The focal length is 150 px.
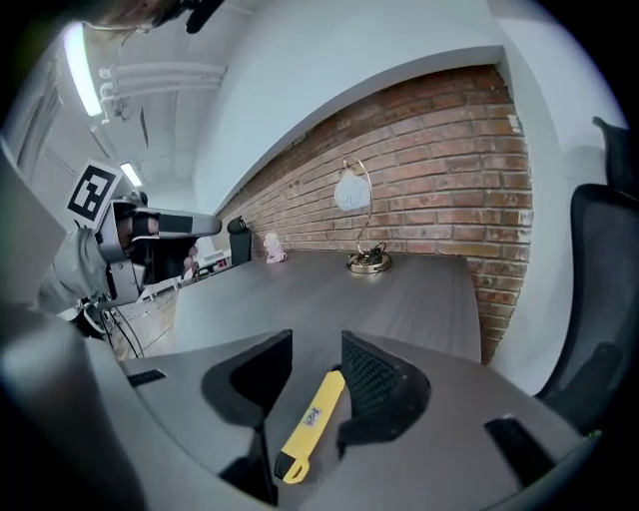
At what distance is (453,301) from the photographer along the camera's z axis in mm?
252

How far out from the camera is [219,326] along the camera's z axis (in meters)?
0.349

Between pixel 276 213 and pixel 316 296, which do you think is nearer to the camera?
pixel 316 296

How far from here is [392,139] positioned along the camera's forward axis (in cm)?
45.0

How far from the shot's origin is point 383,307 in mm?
309

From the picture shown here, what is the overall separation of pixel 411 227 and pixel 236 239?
1.600 meters

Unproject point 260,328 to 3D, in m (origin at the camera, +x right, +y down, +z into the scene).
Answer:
(-0.133, 0.170, 0.324)

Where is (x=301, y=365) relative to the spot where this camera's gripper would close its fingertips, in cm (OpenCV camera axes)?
(-1.8, 12.5, 10.7)

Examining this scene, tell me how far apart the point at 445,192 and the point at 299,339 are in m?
0.631

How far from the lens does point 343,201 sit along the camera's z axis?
0.487 m

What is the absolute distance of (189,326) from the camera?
35.8cm

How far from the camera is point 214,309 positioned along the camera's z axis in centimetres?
44.6

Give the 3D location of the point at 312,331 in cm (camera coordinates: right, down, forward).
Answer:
(-0.9, 15.2, 28.8)

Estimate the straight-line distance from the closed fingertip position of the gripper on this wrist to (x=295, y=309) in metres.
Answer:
0.287

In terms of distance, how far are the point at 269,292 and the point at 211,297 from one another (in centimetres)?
28.8

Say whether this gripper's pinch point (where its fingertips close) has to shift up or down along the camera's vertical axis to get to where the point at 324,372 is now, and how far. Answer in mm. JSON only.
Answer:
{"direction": "down", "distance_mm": 122}

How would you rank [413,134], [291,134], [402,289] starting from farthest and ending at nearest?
[291,134] → [413,134] → [402,289]

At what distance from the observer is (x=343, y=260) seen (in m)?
0.651

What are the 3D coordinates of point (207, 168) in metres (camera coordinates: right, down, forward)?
(-1.657, -1.355, 1.790)

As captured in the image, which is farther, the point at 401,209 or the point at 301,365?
the point at 401,209

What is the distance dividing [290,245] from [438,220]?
37.14 inches

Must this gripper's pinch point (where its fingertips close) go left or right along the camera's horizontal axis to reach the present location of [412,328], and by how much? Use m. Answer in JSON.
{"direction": "right", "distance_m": 0.182}

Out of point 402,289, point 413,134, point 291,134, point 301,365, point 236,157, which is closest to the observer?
point 301,365

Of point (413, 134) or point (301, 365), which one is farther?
point (413, 134)

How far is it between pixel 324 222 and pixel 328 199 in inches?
5.15

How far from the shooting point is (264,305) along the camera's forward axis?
42.4 cm

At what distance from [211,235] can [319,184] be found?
2.349 ft
